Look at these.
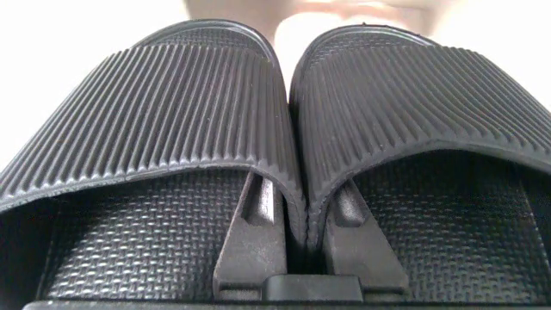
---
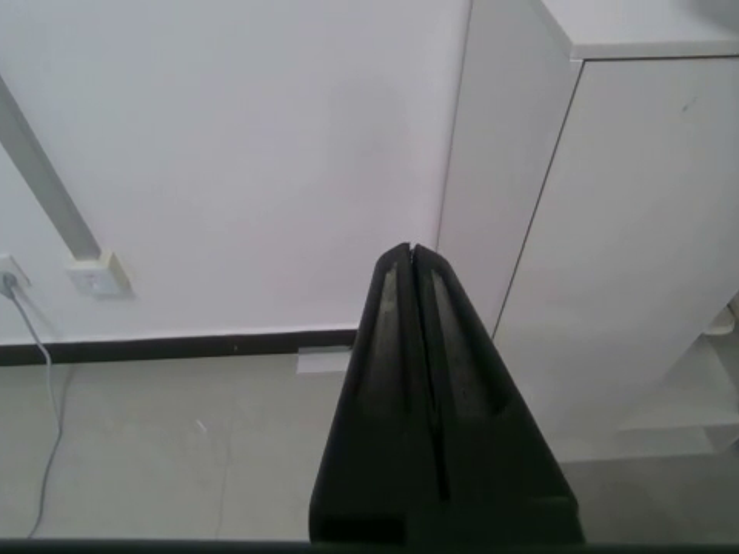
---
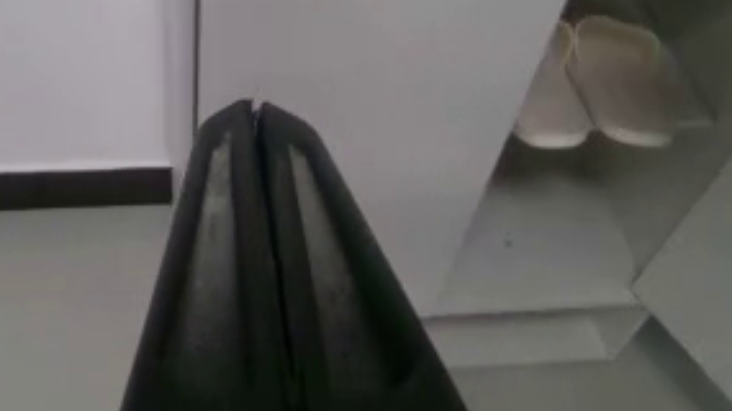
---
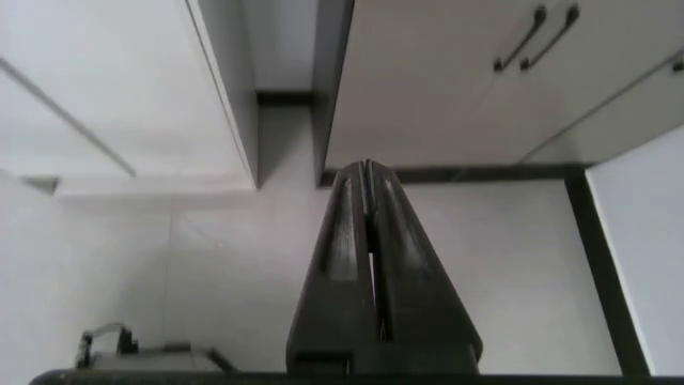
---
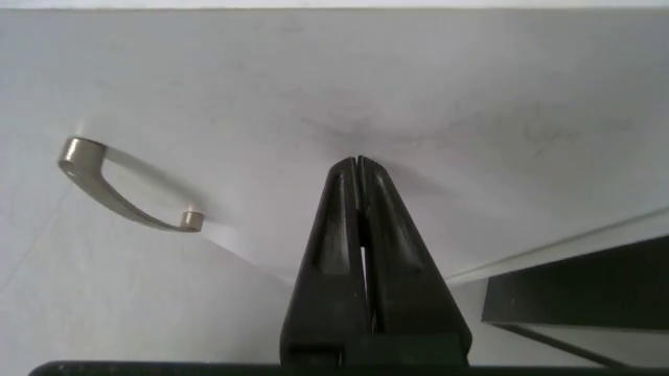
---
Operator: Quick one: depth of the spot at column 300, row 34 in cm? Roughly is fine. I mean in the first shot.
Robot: 42
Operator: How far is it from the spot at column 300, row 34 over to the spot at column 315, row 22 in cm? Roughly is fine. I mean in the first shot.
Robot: 3
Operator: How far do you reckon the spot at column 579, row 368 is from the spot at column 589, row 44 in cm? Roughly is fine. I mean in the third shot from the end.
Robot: 49
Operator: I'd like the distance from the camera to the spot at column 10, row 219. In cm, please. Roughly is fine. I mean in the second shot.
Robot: 87
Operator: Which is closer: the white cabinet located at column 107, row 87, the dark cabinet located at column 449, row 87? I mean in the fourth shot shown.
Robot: white cabinet
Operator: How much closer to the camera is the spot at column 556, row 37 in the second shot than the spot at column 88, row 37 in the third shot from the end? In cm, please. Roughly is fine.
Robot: 61
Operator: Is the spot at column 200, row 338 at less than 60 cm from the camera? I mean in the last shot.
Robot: no
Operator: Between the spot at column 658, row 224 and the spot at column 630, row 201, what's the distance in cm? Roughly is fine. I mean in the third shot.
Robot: 7
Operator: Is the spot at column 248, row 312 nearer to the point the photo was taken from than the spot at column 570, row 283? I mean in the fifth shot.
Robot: no
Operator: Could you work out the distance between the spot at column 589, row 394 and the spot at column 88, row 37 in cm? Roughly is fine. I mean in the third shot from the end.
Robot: 83
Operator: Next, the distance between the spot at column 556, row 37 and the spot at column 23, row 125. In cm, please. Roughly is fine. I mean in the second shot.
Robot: 74
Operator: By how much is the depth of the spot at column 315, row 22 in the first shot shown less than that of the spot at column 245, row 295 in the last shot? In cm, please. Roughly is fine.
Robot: 51
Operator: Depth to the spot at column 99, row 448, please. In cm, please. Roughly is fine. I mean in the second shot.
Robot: 108
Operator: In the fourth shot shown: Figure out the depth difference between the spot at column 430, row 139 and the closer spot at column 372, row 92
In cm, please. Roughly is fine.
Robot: 21
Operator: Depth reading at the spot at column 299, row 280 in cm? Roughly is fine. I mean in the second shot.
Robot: 102
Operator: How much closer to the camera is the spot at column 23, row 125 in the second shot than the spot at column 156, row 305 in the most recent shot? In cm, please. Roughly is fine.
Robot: 19
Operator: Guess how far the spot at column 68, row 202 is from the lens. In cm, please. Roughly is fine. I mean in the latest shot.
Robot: 103
